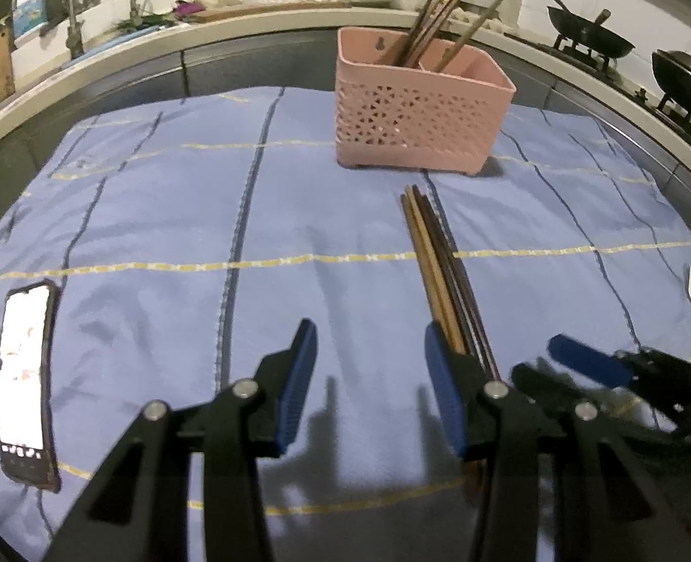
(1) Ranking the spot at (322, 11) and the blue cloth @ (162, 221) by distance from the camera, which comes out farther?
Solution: The spot at (322, 11).
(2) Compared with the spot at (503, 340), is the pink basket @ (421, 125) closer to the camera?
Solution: No.
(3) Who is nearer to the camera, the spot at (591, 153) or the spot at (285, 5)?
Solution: The spot at (591, 153).
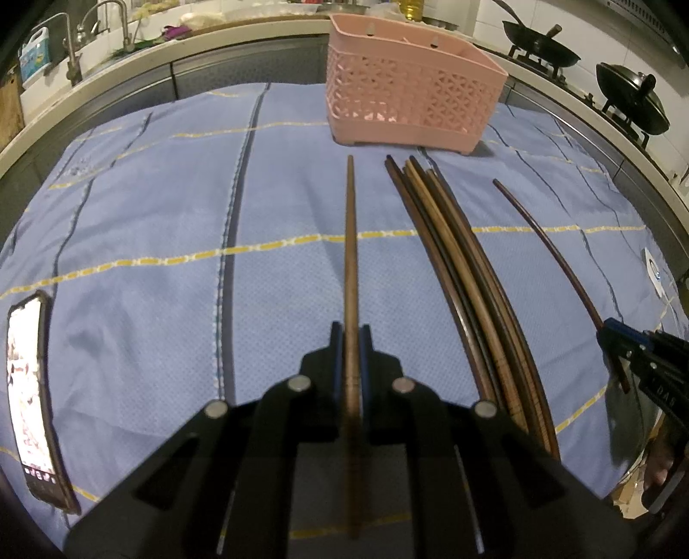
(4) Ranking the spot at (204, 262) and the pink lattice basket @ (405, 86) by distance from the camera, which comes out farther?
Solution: The pink lattice basket @ (405, 86).
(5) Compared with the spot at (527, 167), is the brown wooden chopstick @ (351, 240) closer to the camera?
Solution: Yes.
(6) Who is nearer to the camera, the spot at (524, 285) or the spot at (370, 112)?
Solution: The spot at (524, 285).
